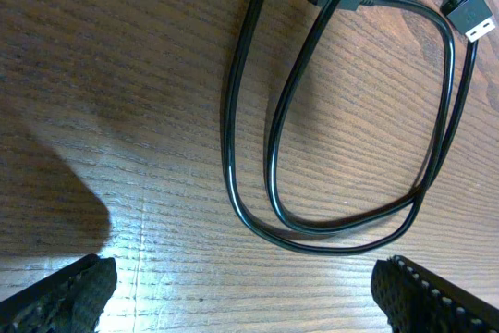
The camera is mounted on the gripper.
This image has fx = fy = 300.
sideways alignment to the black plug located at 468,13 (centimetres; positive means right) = 11.5
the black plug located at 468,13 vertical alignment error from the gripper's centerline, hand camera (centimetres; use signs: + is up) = 7.6
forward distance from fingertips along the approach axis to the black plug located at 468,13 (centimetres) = 10.1
